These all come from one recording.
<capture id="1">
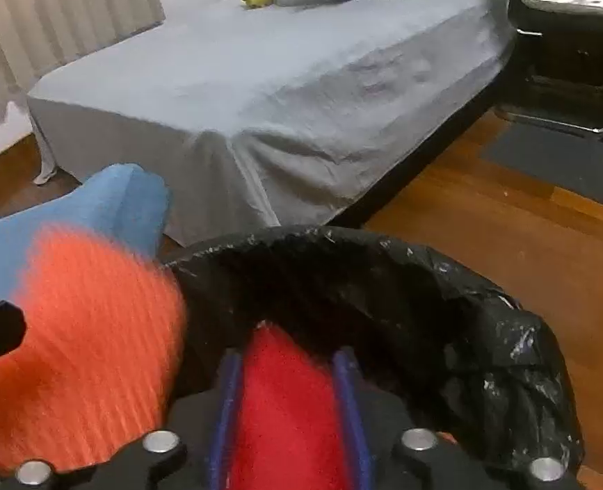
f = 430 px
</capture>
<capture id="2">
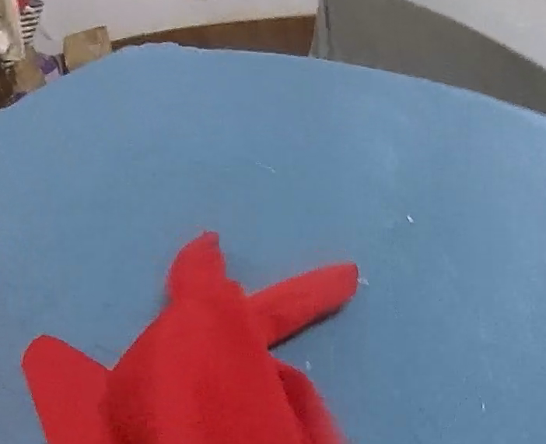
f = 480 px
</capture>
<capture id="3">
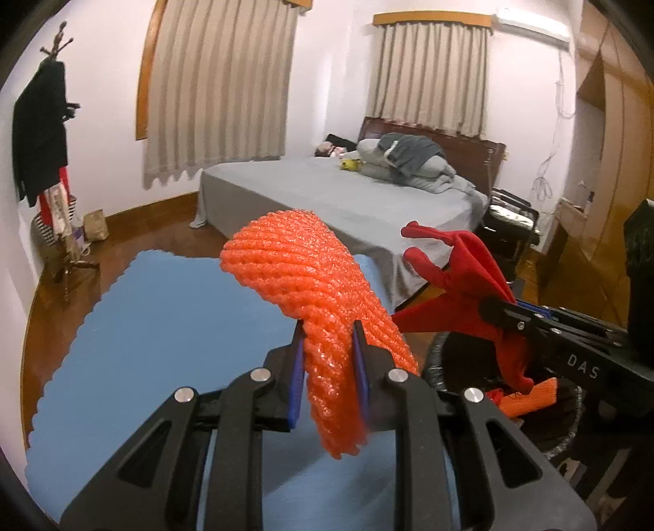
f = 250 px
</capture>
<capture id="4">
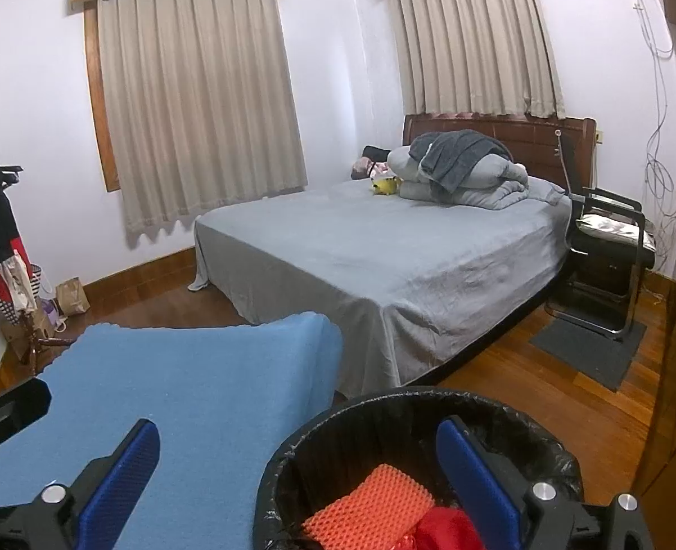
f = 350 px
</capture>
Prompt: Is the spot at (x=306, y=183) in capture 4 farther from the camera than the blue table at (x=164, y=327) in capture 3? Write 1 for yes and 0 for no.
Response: 1

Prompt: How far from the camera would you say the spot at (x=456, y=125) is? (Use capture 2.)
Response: 29.0 cm.

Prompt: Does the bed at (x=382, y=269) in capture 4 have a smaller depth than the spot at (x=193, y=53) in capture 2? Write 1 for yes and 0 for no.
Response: 0

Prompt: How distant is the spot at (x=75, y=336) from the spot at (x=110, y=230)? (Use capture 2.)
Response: 6.4 cm.

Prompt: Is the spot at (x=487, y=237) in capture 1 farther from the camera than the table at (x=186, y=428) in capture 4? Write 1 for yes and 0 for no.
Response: 1

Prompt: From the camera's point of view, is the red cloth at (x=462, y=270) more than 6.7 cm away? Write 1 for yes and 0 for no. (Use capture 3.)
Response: 1

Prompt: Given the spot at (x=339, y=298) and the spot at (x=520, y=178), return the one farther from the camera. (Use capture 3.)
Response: The spot at (x=520, y=178).

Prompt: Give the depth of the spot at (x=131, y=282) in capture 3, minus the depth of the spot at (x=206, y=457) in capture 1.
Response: 34.8 cm.

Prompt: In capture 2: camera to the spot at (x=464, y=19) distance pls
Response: 100.1 cm.

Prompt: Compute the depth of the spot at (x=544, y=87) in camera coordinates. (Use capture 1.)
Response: 156.7 cm.

